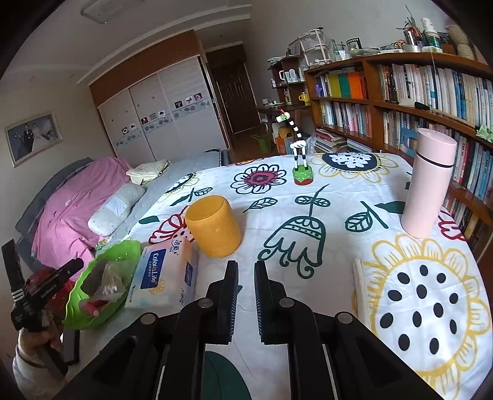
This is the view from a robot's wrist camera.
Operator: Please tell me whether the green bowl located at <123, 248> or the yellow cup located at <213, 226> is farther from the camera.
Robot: The green bowl is the farther one.
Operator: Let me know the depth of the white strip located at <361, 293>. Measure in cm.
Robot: Somewhere near 18.5 cm.
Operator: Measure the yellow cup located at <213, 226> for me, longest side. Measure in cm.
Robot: My estimate is 9.8 cm.
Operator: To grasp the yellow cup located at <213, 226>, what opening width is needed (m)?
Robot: Around 0.070 m across.
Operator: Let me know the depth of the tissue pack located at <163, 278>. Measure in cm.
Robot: 22.2 cm or so.
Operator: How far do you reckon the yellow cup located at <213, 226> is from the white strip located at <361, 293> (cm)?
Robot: Best guess: 21.1 cm.
